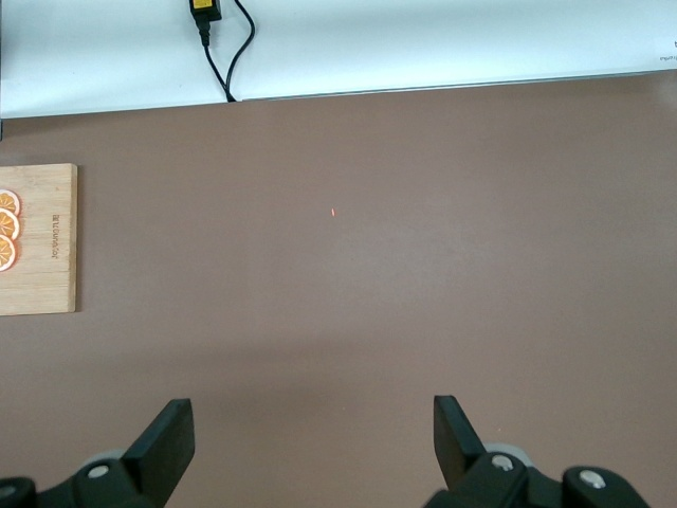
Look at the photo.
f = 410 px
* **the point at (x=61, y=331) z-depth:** 636 millimetres
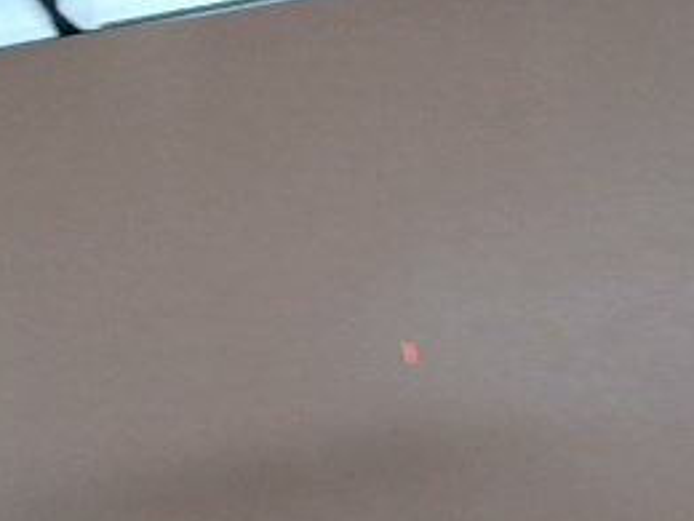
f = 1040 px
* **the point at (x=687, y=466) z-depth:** 504 millimetres
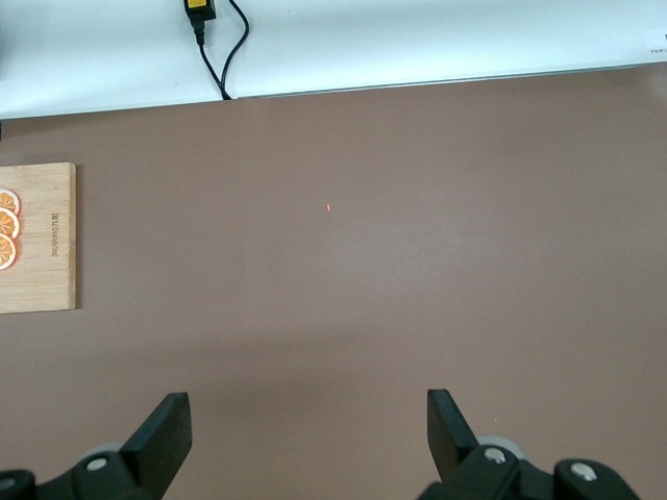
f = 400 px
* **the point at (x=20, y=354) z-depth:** 633 millimetres
